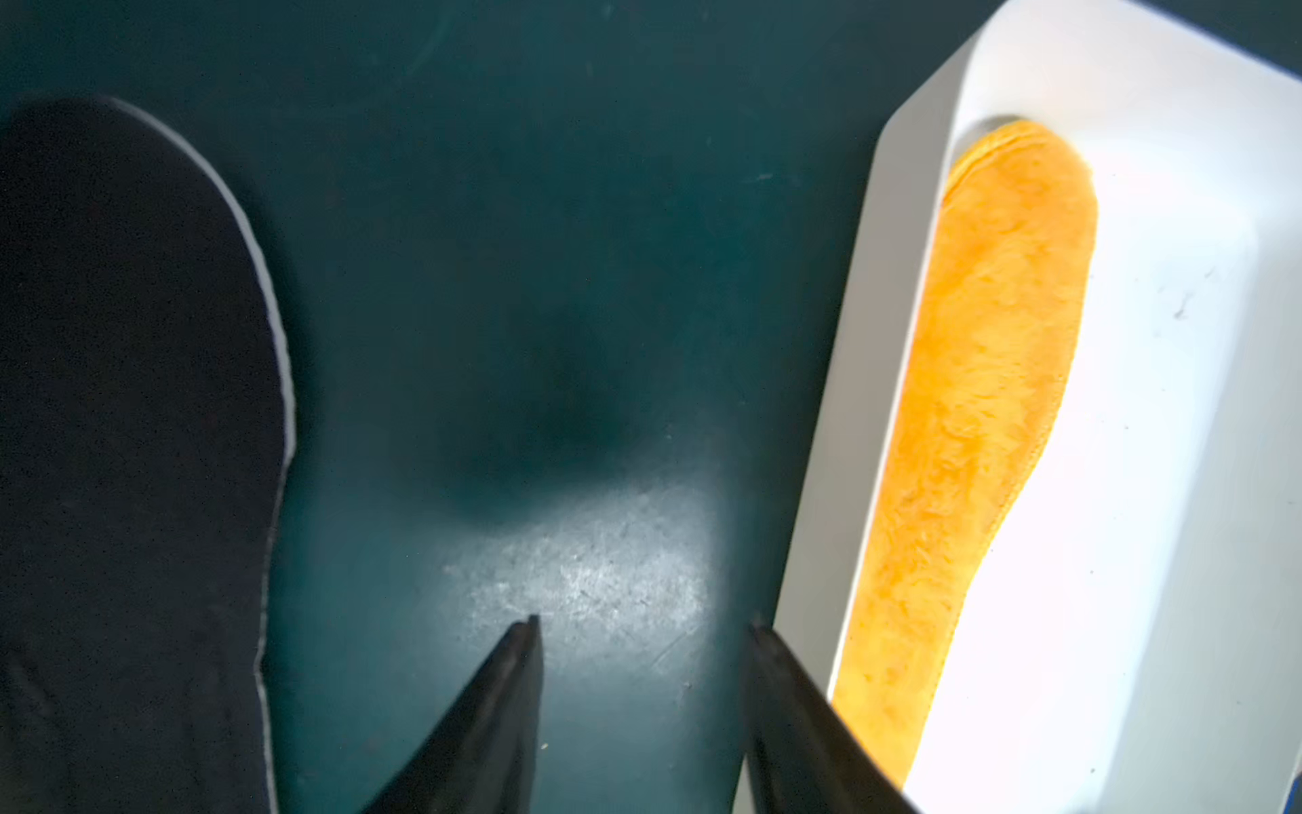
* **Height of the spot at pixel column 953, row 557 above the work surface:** 0.6 inches
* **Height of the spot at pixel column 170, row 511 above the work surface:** 0.0 inches
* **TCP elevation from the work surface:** 1.9 inches
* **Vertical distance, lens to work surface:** 5.3 inches
